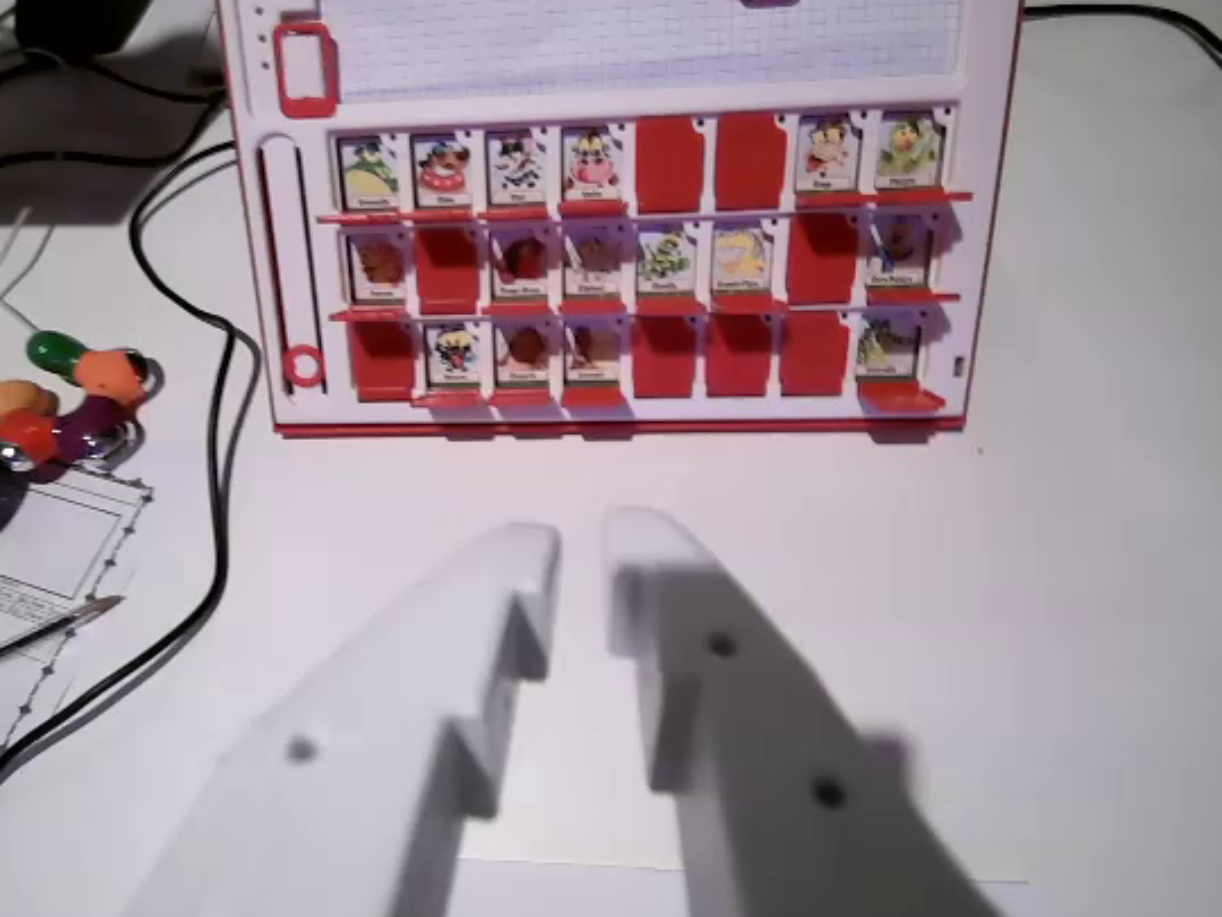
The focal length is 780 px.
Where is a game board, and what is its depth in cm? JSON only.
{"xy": [646, 184], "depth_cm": 32.2}
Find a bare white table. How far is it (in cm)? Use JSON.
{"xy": [1123, 614], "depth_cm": 30.2}
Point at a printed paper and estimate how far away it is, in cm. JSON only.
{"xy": [35, 569], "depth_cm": 35.3}
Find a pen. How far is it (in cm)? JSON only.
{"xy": [3, 648], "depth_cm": 33.4}
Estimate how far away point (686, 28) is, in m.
0.30
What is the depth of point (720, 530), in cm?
33.4
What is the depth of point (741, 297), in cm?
33.2
